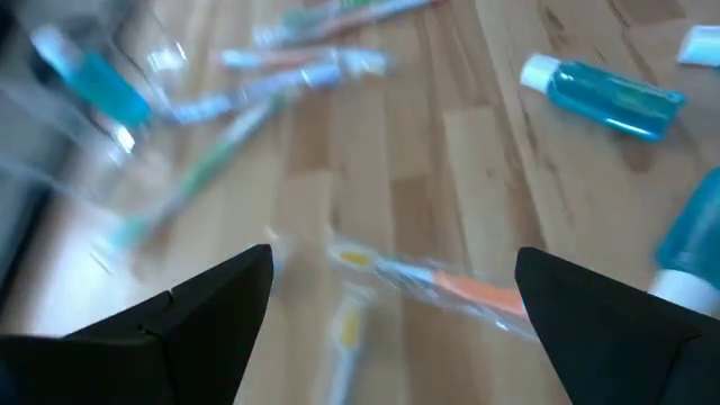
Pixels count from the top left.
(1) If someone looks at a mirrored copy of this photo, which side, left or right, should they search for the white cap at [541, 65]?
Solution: left
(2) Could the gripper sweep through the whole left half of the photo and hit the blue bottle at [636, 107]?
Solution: no
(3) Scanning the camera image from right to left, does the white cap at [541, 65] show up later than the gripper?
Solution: no
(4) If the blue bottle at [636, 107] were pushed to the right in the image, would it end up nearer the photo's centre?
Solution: no
